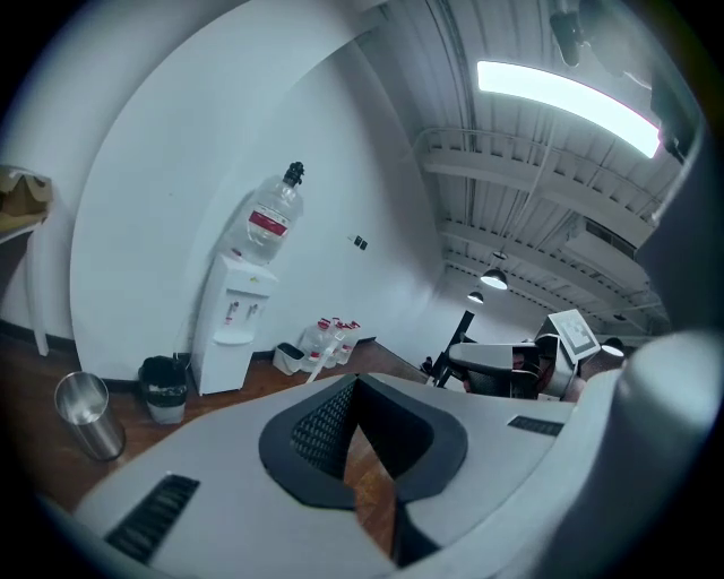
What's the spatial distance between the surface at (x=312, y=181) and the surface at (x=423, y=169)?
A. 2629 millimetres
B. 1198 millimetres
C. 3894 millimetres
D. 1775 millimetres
D
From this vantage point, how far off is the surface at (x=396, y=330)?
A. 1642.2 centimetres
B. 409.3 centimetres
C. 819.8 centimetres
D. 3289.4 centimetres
B
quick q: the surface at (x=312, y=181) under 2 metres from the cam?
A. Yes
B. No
A
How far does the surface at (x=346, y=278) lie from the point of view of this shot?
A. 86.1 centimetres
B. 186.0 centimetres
B
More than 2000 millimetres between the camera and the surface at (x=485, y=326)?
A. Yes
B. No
A
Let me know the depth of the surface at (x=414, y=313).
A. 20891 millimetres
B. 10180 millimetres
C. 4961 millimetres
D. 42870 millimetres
C
